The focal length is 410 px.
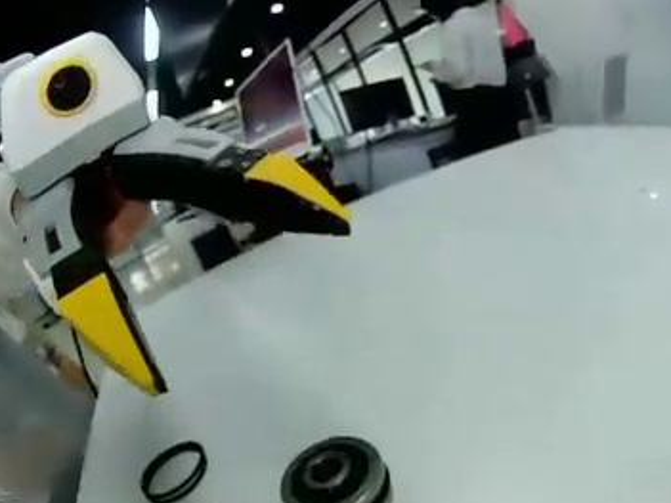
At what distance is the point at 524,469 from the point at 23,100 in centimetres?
25.6

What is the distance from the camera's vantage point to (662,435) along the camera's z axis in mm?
107

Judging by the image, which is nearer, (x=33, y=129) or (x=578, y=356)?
(x=33, y=129)

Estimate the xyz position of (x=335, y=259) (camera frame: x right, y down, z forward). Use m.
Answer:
(0.000, 0.009, 0.452)

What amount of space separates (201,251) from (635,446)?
4283 millimetres

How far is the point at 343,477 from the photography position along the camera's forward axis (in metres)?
0.127

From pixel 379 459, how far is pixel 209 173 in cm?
13.5

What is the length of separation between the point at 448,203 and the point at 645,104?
1.899 m

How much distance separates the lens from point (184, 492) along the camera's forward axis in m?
0.168

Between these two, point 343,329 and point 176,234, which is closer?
point 343,329

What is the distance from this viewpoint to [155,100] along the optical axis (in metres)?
4.628

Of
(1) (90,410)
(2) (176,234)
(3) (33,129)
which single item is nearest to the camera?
(3) (33,129)

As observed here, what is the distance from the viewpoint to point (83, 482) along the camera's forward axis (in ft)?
0.661

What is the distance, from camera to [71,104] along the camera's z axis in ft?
0.481

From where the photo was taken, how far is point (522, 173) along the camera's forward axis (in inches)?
22.60

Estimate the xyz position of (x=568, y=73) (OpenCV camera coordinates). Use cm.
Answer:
(133.4, -111.7, 192.8)

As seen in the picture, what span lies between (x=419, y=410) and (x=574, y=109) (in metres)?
2.464

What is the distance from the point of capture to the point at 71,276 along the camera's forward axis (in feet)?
0.421

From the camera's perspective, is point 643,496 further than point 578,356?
No

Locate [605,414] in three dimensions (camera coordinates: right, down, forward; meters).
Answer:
(0.114, 0.062, 0.131)

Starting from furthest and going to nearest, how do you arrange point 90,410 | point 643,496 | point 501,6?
point 501,6, point 90,410, point 643,496

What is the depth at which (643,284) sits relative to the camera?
20.5cm

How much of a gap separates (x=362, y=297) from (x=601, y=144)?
2.111 ft
